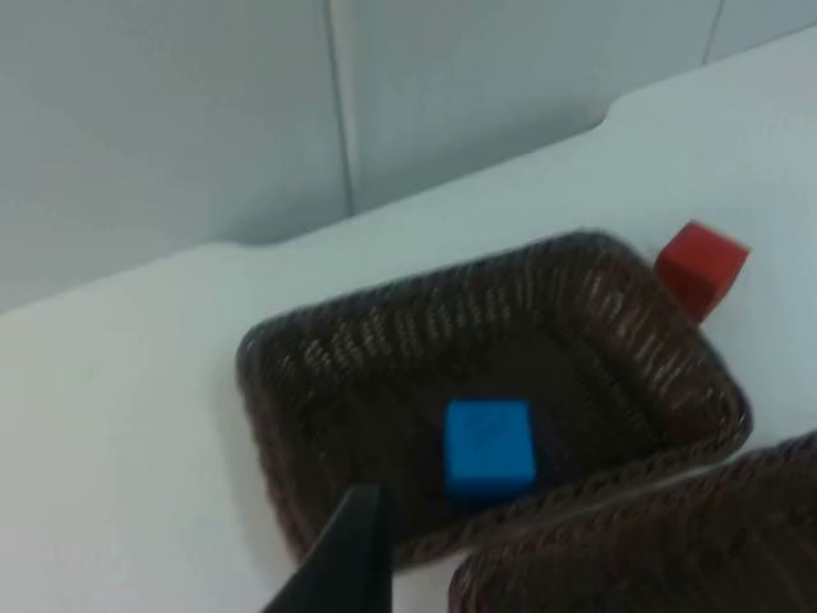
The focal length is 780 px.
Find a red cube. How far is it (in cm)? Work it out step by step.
Pixel: (698, 264)
Opposite edges: (669, 243), (727, 289)
Apparent size = sqrt((727 - 669)^2 + (289 - 243)^2) = 74 px
True size ≈ 5.4 cm
Distance from the camera = focal length * true size / apparent size = 780 * 5.4 / 74 = 56.9 cm
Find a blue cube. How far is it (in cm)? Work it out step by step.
Pixel: (489, 441)
Opposite edges: (490, 401), (490, 499)
Apparent size = 499 - 401 = 98 px
True size ≈ 5.9 cm
Distance from the camera = focal length * true size / apparent size = 780 * 5.9 / 98 = 47.0 cm
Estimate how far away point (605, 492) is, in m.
0.448
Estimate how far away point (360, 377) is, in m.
0.560
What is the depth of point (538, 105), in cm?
73.9
